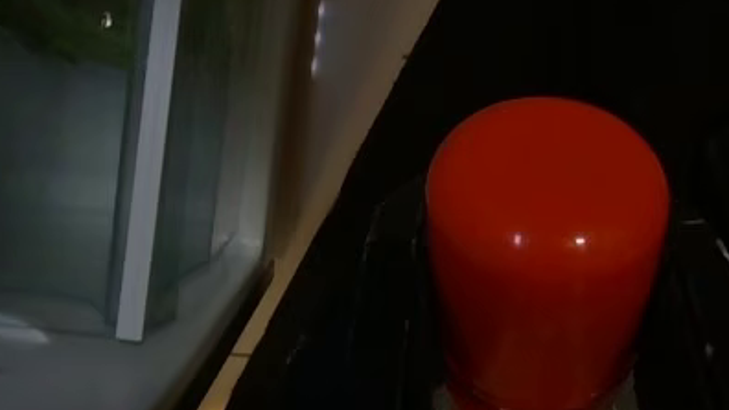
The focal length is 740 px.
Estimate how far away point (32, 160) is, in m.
0.45
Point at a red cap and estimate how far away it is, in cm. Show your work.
Position in the image: (549, 195)
Edge pixels: (435, 282), (652, 282)
Apparent size = 652 - 435 = 217 px
Physical size ≈ 2.2 cm
Depth = focal length * physical size / apparent size = 740 * 2.2 / 217 = 7.5 cm
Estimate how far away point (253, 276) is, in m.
0.51
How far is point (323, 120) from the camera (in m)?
0.59
